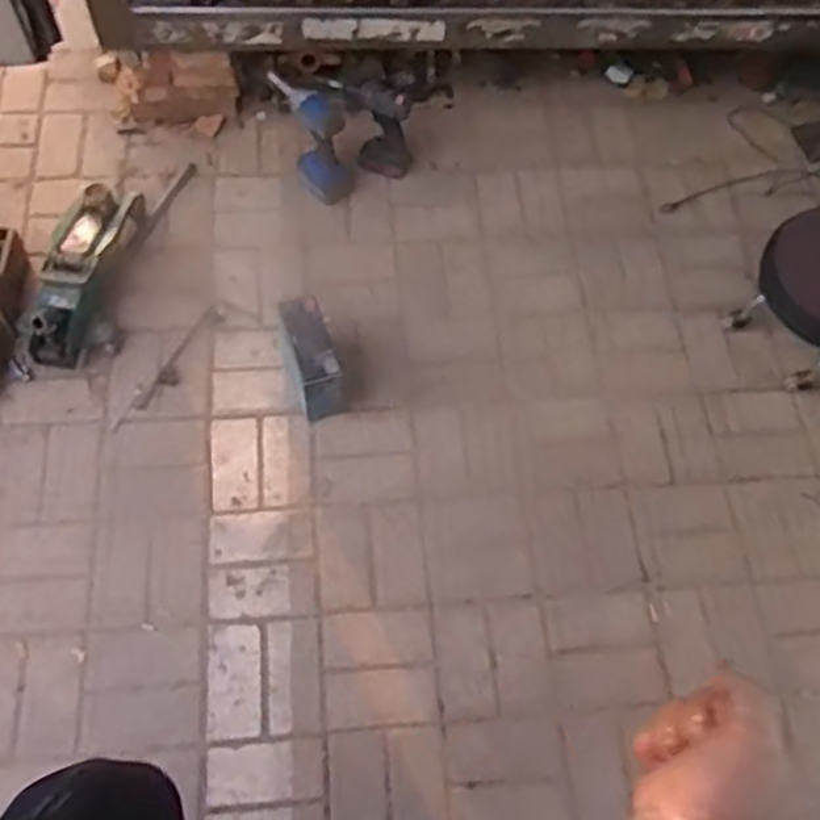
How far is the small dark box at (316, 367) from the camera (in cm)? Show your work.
Edge pixels: (290, 299), (331, 416)
Real size ≈ 23.4 cm
Size in the image = √((331 - 290)² + (416 - 299)²) = 124 px
Focal length ≈ 830 px
Depth = focal length · real size / size in the image = 830 · 23.4 / 124 = 156.6 cm
